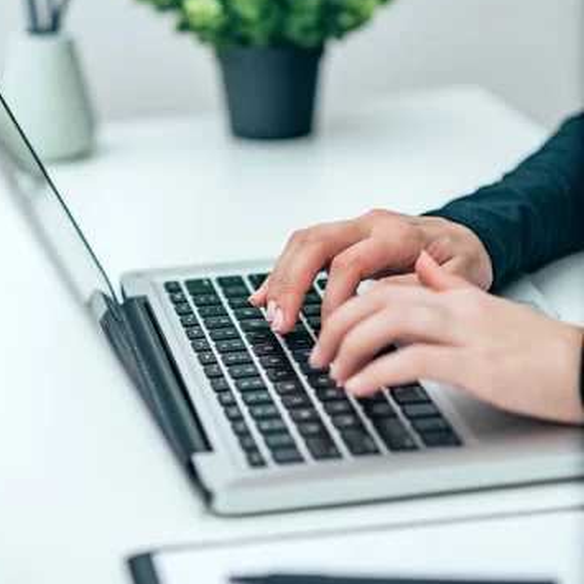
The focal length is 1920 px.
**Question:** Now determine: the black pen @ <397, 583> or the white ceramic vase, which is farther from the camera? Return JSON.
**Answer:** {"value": "white ceramic vase"}

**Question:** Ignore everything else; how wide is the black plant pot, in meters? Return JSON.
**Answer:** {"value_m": 0.09}

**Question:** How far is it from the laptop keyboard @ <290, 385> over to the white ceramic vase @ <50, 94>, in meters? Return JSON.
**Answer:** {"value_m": 0.53}

